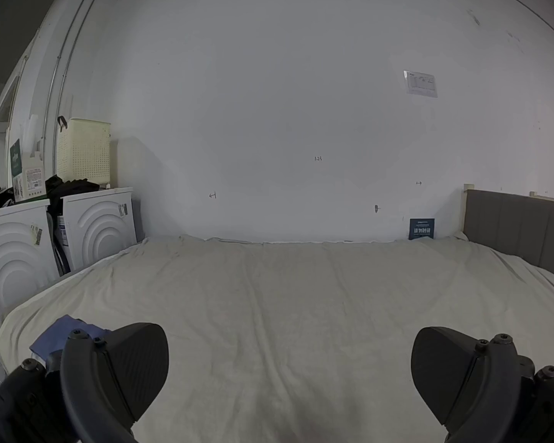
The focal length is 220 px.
Quick one: depth of pixel [337, 37]? No need to be exact. Say it as you would aloud.

Nine hundred eighty-seven millimetres

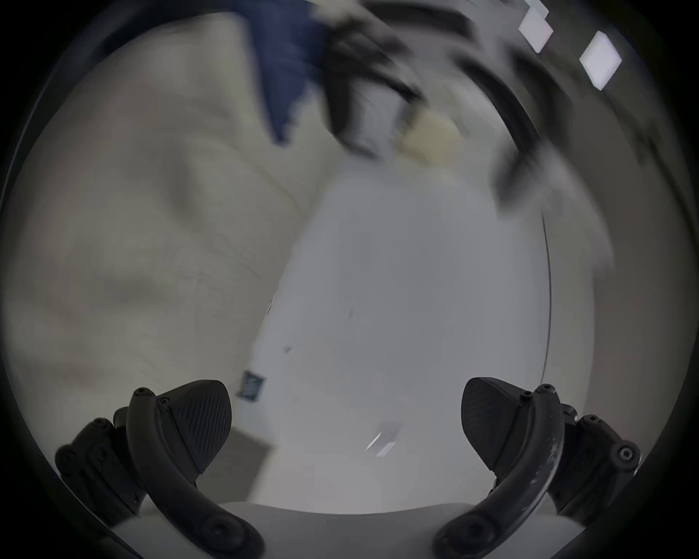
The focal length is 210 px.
Quick one: depth of pixel [274, 407]? No need to be exact. Say it as you would aloud.

One thousand sixteen millimetres

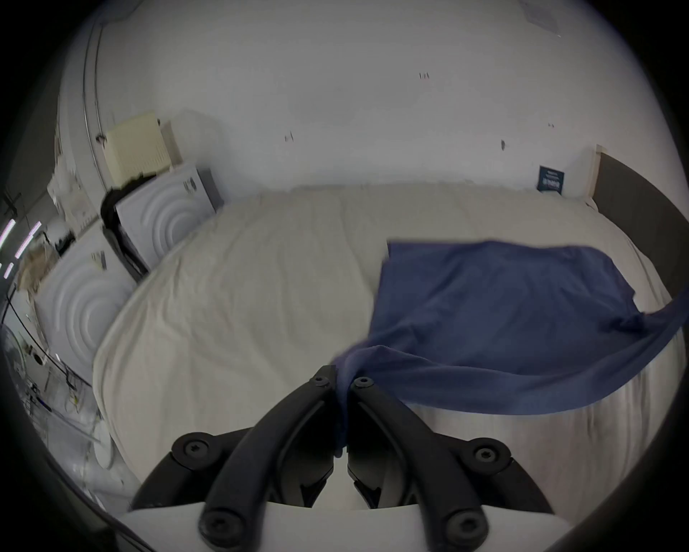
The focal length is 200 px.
Quick one: depth of pixel [407, 334]? No need to be exact. Say it as you would aloud.

Two hundred forty millimetres

